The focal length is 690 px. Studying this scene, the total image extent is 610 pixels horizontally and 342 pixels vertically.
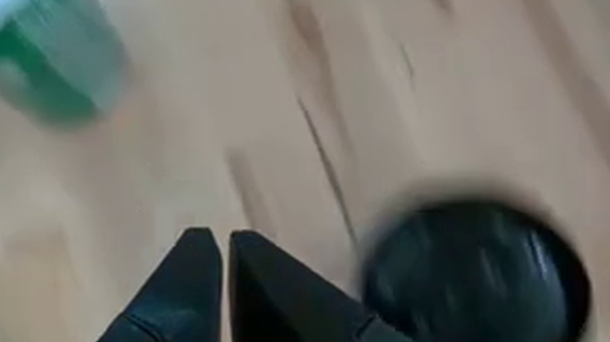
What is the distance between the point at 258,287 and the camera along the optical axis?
85 millimetres

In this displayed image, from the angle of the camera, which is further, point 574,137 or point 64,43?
point 574,137

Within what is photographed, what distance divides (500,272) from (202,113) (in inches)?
7.88

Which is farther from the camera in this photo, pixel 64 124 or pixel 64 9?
pixel 64 124

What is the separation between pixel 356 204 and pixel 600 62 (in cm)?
13.3

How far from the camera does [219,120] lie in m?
0.348

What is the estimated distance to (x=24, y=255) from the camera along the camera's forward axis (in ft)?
1.088

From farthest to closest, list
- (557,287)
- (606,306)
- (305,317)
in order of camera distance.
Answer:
(606,306) → (557,287) → (305,317)

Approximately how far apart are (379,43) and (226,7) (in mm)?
81

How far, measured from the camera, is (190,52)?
1.164ft

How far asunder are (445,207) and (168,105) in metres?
0.198

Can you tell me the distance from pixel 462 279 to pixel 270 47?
20.3 cm

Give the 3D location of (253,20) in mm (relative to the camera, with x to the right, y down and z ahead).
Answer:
(-27, -79, 359)

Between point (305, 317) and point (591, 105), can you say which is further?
point (591, 105)

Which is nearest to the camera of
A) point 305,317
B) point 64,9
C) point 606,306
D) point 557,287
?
point 305,317

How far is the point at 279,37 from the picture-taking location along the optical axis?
0.357 m

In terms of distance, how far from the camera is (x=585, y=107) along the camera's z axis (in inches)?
13.82

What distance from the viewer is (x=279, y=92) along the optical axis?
351 millimetres

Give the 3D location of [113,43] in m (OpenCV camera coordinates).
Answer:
(-0.093, -0.062, 0.325)

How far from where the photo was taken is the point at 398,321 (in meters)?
0.180

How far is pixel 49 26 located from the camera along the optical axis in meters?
0.248

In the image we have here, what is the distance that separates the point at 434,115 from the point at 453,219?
0.561 feet

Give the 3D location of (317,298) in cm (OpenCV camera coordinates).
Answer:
(0.1, 1.5, 8.1)
